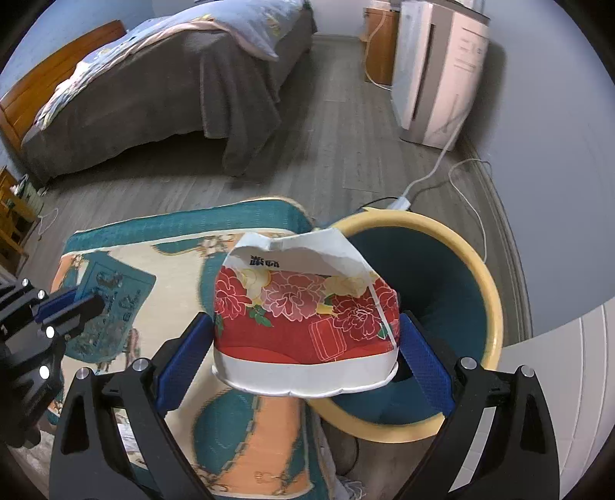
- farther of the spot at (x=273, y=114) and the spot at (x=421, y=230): spot at (x=273, y=114)
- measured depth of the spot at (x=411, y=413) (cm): 19
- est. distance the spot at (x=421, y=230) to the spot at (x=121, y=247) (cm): 45
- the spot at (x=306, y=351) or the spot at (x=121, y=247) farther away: spot at (x=121, y=247)
